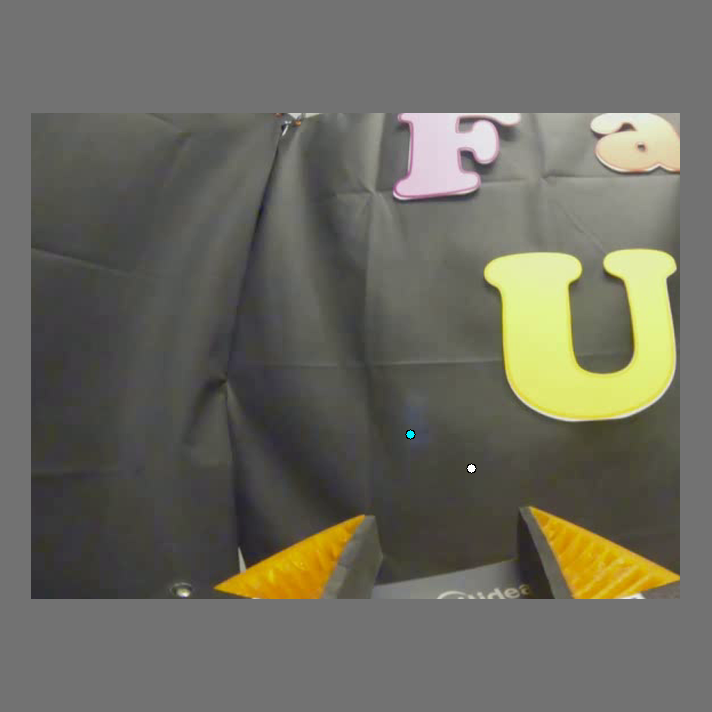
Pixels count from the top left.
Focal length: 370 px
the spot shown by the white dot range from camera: 56 cm
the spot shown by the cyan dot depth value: 61 cm
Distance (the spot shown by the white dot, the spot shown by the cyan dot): 12 cm
